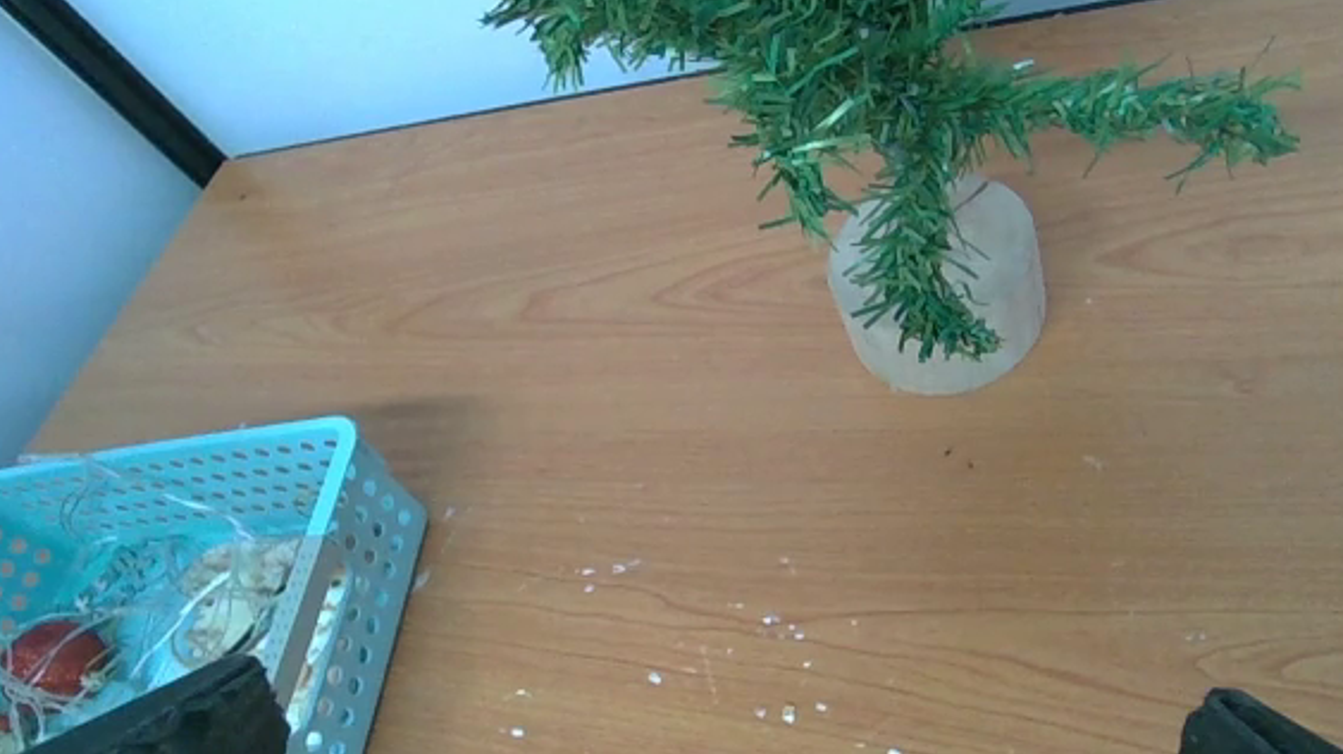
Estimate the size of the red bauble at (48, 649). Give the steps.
True span ≈ 4.2 cm
Opposite edges: (25, 631), (85, 678)
Apparent span = √((85 − 25)² + (678 − 631)²) = 76 px
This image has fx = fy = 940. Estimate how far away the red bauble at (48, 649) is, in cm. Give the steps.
Depth = focal length × true span ÷ apparent span = 940 × 4.2 ÷ 76 = 51.9 cm
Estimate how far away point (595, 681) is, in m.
0.414
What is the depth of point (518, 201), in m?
0.640
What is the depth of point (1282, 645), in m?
0.324
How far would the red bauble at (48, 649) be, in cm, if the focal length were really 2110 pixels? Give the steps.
Depth = focal length × true span ÷ apparent span = 2110 × 4.2 ÷ 76 = 116.6 cm
